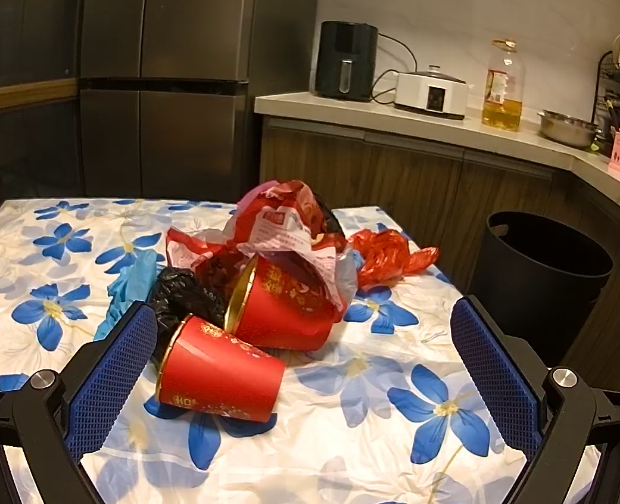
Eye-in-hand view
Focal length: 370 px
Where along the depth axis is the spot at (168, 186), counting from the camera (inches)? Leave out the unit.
43.2
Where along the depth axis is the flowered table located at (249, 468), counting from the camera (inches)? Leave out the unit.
9.0
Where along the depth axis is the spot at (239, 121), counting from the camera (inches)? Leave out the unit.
38.5
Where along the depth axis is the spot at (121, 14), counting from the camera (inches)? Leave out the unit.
34.6
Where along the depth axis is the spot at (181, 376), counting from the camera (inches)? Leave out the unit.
9.2
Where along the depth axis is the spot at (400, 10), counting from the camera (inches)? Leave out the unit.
48.6
